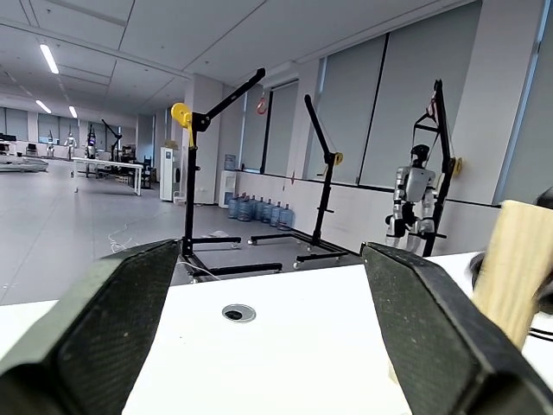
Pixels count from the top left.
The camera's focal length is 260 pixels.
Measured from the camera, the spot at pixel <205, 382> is thirty centimetres away.
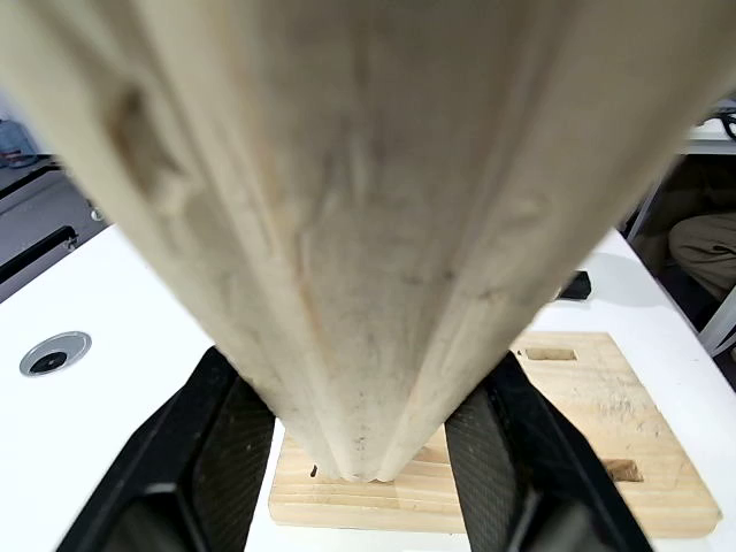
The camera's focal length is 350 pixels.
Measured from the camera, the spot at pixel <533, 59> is three centimetres away.
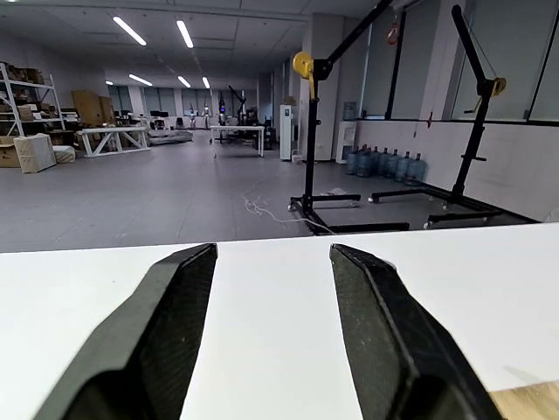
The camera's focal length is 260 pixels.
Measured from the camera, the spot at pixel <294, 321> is thirty-three centimetres away.
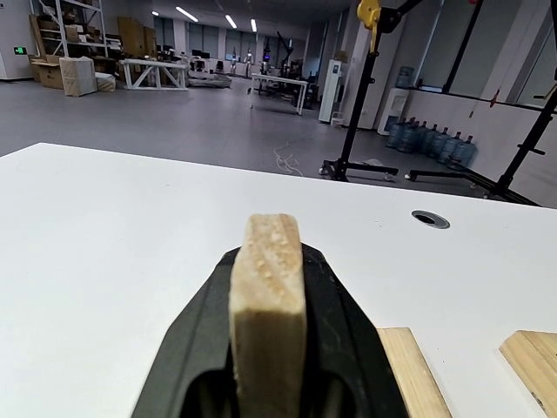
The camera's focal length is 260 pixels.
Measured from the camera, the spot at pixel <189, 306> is seven centimetres away.
